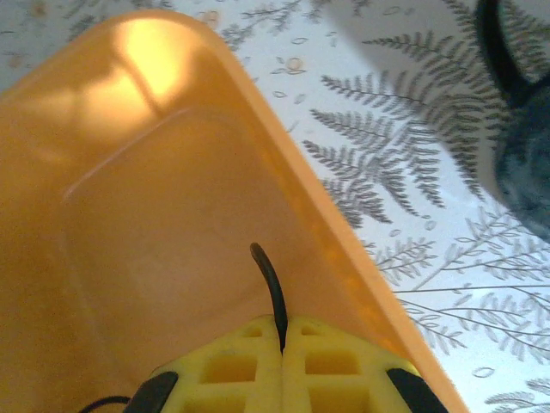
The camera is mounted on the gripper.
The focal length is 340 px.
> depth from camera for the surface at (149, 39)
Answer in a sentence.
The surface at (149, 39) sits about 14.6 centimetres away.
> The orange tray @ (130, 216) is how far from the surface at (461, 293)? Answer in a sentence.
The distance is about 17.9 centimetres.
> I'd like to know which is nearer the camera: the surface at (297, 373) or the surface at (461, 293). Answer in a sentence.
The surface at (297, 373) is in front.
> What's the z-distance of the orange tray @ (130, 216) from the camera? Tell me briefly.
Maybe 19.5 centimetres.
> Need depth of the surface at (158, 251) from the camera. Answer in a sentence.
I'd say 18.8 centimetres.
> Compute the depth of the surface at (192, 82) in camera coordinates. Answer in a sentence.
That's 17.7 centimetres.
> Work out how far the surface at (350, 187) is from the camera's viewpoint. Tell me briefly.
Approximately 17.2 centimetres.
